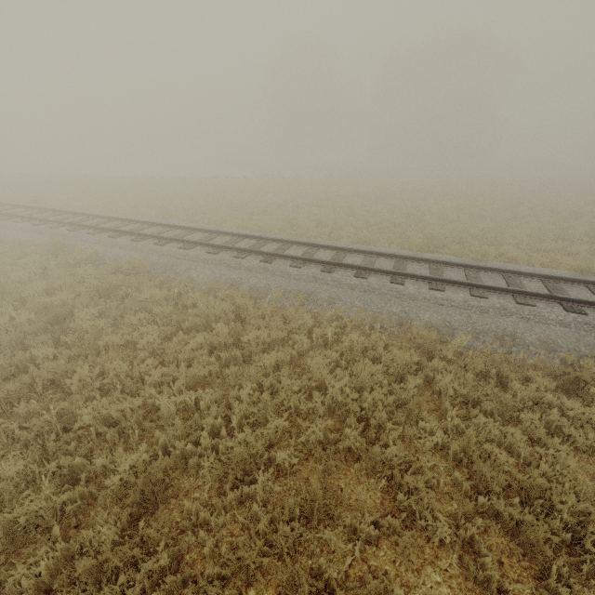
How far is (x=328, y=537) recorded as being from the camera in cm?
358

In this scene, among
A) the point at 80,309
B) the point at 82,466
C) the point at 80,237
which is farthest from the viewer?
the point at 80,237

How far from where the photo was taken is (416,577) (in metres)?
3.38

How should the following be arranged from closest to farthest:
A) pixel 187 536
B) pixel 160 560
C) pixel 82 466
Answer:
pixel 160 560, pixel 187 536, pixel 82 466

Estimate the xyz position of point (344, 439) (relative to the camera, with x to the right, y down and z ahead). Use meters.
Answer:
(0.77, 2.32, 4.87)

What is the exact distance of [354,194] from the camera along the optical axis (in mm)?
22734

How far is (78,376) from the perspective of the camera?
549 cm

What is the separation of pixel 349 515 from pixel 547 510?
2.50 metres

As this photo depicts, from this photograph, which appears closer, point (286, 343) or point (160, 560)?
point (160, 560)

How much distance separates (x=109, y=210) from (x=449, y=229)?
19.2 m

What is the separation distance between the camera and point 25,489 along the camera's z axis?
150 inches

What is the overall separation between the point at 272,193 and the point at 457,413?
69.1ft

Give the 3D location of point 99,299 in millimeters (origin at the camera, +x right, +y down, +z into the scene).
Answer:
(-5997, 71, 9031)

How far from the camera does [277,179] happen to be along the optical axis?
32312mm

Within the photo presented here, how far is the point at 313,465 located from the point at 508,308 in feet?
21.2

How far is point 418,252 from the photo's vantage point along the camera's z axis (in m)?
11.9

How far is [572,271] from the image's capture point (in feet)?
33.8

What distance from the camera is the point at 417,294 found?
8336 millimetres

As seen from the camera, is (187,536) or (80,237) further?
(80,237)

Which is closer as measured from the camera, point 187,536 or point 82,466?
point 187,536
